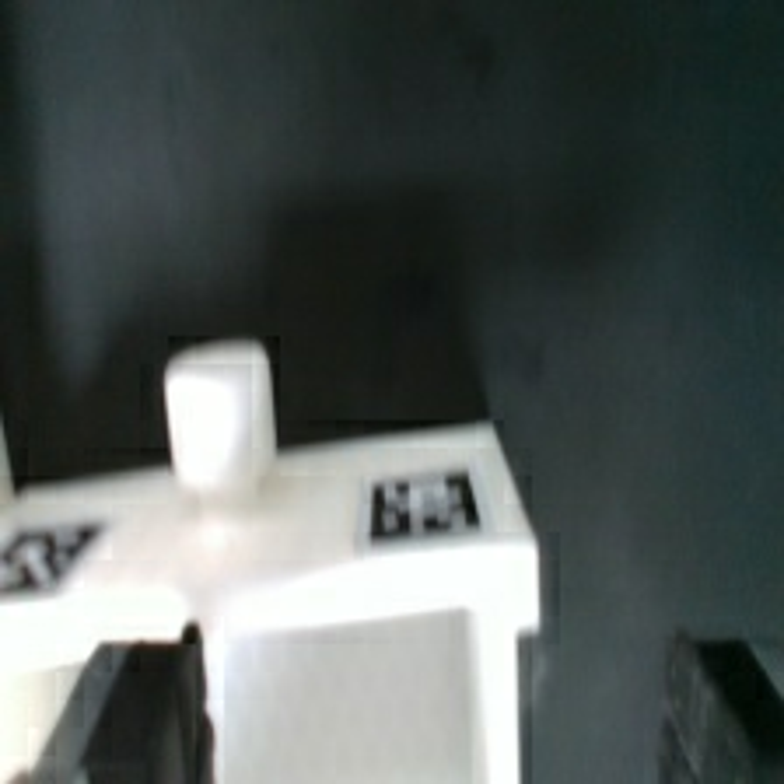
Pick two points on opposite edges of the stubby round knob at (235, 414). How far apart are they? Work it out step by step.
Real size ~ 1.9 cm
Edge pixels: (170, 421), (275, 410)
Size in pixels = sqrt((275 - 170)**2 + (421 - 410)**2) = 106 px
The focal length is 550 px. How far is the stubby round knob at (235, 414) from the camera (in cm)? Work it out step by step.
Distance from the camera = focal length * real size / size in pixels = 550 * 1.9 / 106 = 9.9 cm
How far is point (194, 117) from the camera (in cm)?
12.1
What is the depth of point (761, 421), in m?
0.13
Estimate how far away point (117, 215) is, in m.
0.12
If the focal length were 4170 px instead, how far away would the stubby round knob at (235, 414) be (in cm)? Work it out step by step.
Distance from the camera = focal length * real size / size in pixels = 4170 * 1.9 / 106 = 74.7 cm
